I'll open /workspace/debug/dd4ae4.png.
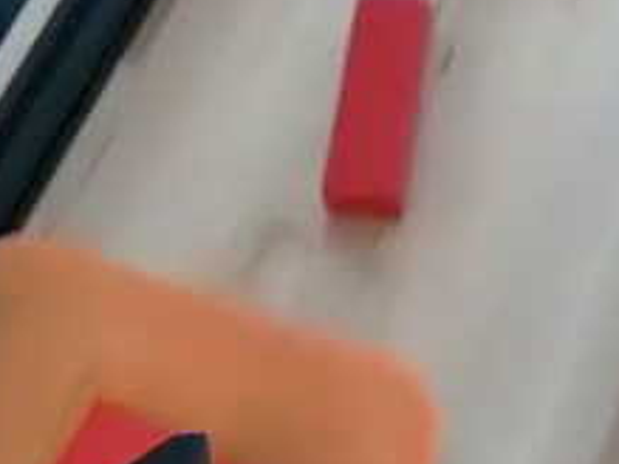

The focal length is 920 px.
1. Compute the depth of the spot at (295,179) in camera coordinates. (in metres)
0.305 metres
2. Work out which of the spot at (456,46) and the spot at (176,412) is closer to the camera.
the spot at (176,412)
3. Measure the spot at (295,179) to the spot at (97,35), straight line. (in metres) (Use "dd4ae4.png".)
0.088 metres
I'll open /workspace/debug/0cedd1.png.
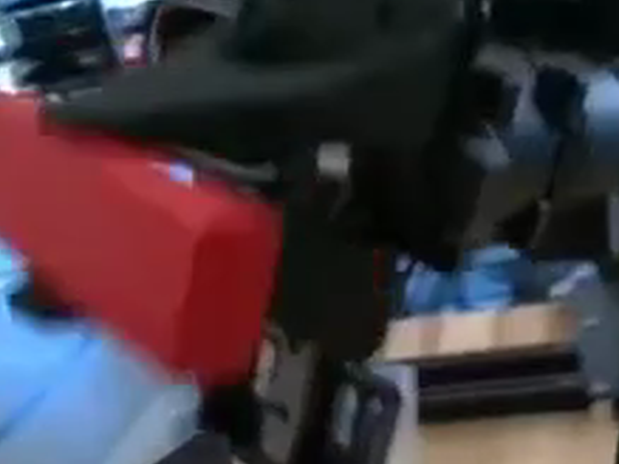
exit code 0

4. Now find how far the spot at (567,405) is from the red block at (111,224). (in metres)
0.557 metres
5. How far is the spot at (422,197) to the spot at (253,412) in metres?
0.075 metres
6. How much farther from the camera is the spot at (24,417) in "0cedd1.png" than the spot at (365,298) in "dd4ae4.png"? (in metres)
2.673 metres
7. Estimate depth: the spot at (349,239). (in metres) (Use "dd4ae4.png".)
0.294 metres
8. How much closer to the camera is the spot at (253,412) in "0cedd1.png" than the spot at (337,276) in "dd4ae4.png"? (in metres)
0.046 metres
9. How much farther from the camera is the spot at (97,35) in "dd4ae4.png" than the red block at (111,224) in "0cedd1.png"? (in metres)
0.186 metres
